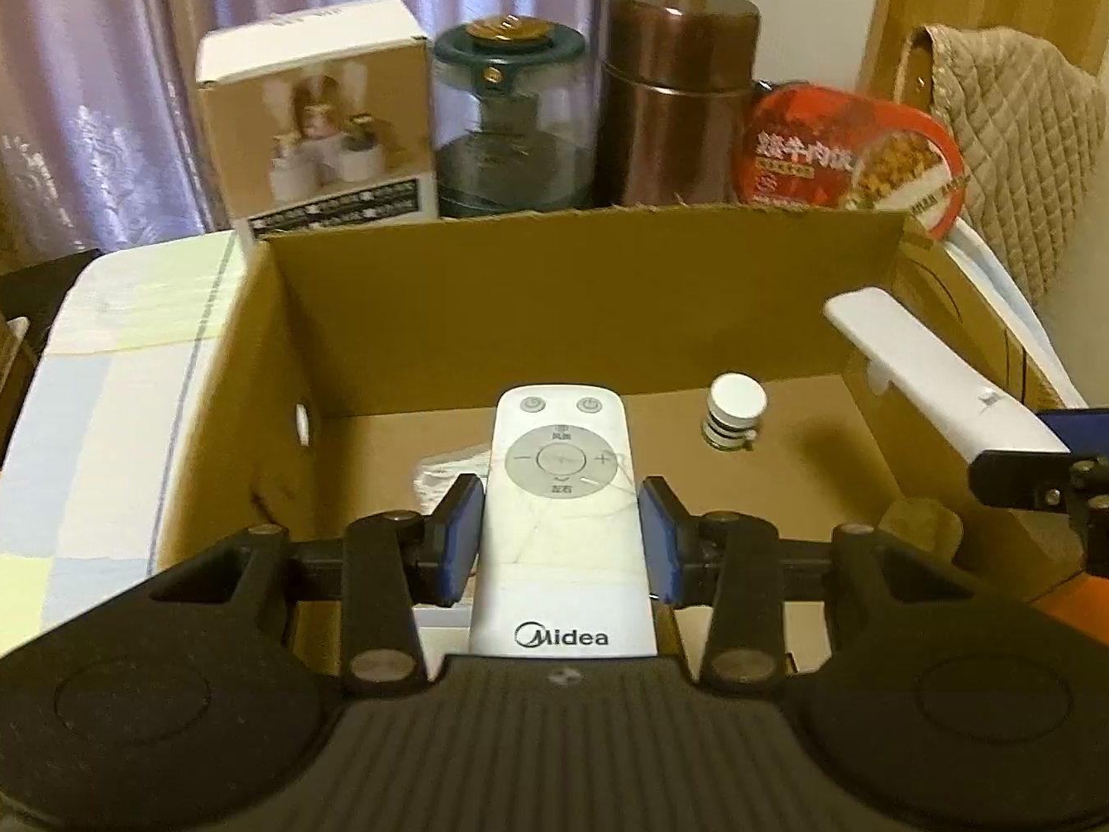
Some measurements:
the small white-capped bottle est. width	3 centimeters
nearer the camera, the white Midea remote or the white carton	the white Midea remote
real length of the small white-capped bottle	4 centimeters
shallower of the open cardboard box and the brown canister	the open cardboard box
